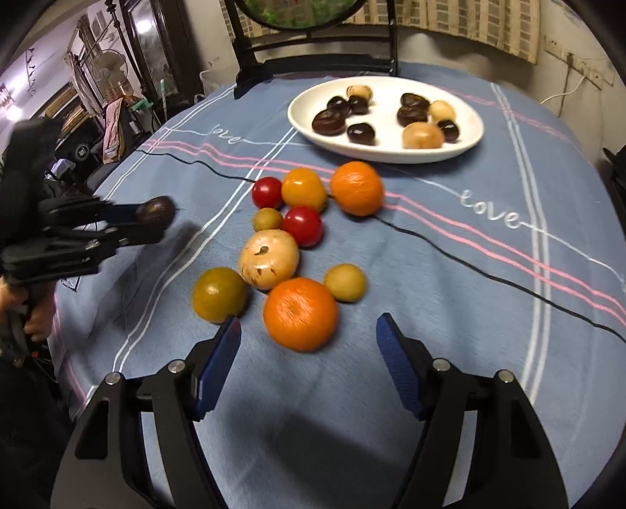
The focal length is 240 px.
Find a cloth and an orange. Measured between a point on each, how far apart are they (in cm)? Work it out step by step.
Cloth: at (318, 430), depth ≈ 11.4 cm
Orange: at (301, 313), depth ≈ 13.0 cm
Difference in the image plane ≈ 7.1 cm
Depth difference = 13.0 − 11.4 = 1.6 cm
Straight-line distance = √(difference in the image plane² + depth difference²) = √(7.1² + 1.6²) = 7.3 cm
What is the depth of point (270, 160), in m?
0.265
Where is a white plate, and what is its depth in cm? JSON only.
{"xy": [387, 89], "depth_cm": 30.9}
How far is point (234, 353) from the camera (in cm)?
10.4
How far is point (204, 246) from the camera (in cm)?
21.1
